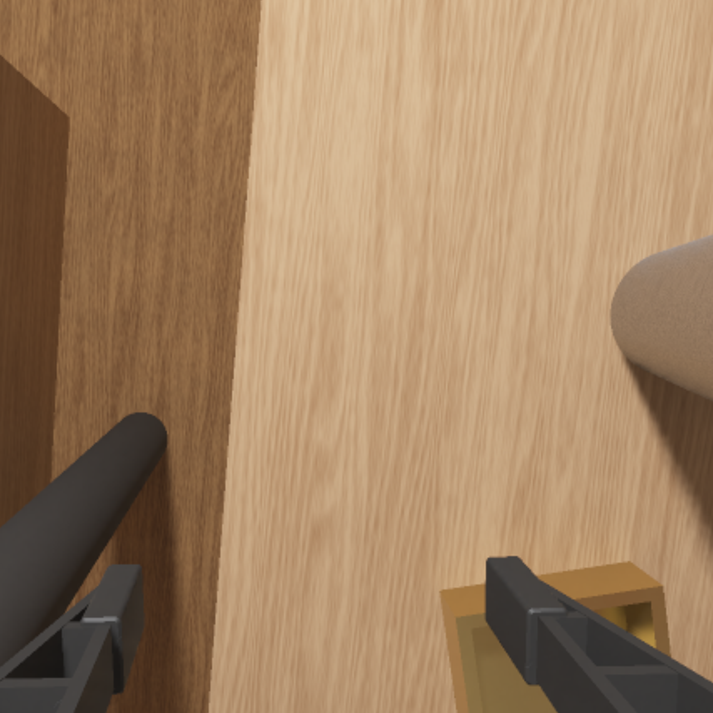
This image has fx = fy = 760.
camera to the tray seen at (506, 697) distance pls
Report lengths in cm. 35.2 cm
What is the two-direction offset between the gripper axis and the tray seen at (506, 697), in cm? 10.4 cm to the right and 13.2 cm down
Q: how far are the fingertips from the spot at pixel (693, 640), in cm? 28.7 cm
How far laterally do the gripper fingers have to travel to be aligned with the spot at pixel (591, 232), in cm? 13.5 cm to the right
Check whether the spot at pixel (274, 434) sits less than 44 cm away from the jaw tips. Reply YES or NO. YES
